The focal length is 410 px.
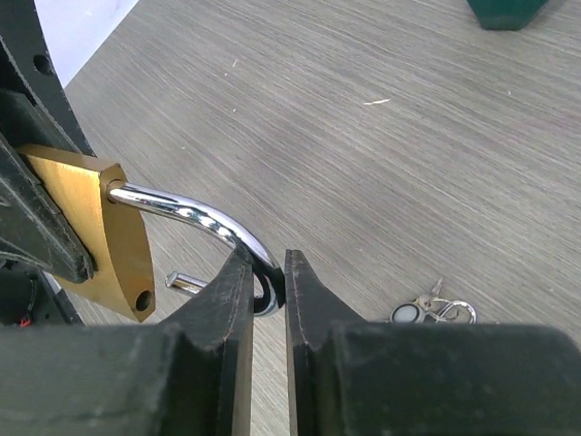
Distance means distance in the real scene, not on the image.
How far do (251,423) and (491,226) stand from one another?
0.251 meters

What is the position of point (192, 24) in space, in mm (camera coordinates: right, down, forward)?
(-130, -257, 526)

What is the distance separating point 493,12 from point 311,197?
0.223 meters

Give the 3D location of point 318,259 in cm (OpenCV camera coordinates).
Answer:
(2.4, 3.7, 36.0)

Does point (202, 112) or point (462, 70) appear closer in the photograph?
point (462, 70)

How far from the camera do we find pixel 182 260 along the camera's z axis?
412 millimetres

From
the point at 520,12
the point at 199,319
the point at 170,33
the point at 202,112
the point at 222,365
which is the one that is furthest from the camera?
the point at 170,33

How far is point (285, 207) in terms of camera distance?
38.9cm

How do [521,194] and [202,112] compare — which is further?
[202,112]

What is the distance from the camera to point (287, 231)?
0.380 metres

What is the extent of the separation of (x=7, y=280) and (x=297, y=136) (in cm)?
34.9

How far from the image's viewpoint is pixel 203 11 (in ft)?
1.723

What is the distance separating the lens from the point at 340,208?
1.209 feet

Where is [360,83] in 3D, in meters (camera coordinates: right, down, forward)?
(0.070, -0.134, 0.403)

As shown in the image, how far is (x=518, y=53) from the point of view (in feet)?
1.164

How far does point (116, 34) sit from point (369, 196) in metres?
0.468

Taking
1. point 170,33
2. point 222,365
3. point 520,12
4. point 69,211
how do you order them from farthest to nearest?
point 170,33 → point 520,12 → point 69,211 → point 222,365

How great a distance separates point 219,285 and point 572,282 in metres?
0.285

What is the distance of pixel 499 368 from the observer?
0.107 ft

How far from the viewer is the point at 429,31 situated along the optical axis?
0.394 metres

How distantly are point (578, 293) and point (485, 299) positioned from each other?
0.192ft

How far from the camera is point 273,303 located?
0.403 ft

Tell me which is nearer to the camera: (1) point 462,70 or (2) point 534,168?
(2) point 534,168
